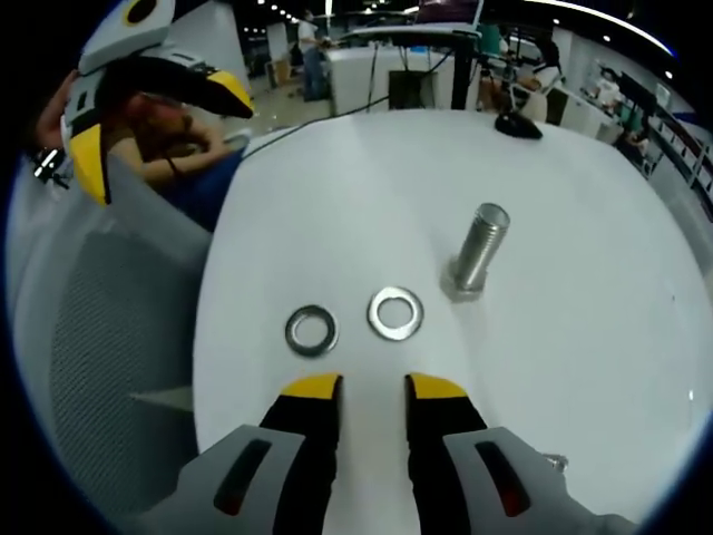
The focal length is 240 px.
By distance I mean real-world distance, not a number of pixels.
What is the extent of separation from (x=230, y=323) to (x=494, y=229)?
0.180 meters

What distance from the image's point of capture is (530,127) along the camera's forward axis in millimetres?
281

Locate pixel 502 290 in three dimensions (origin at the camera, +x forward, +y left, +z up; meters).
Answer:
(0.150, -0.101, -0.013)

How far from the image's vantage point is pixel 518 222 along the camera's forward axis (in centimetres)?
18.5

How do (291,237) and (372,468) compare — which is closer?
(372,468)

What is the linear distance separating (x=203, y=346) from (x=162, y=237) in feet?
0.378

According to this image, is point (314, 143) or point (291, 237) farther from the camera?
point (314, 143)

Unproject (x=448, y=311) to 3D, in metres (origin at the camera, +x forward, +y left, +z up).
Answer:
(0.147, -0.055, -0.026)

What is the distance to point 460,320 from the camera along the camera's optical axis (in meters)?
0.142

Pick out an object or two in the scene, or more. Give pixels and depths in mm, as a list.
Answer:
- bolt (480, 259): 119 mm

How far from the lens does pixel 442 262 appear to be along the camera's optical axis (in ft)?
0.550

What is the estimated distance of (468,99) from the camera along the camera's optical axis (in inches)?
56.76

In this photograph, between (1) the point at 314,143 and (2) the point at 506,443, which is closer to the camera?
(2) the point at 506,443

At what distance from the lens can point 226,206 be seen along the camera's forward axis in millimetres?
233

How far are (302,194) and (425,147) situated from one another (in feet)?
0.544

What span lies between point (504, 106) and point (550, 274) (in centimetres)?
198.9

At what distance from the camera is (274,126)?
235.1 cm

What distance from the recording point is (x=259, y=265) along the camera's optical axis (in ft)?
0.592
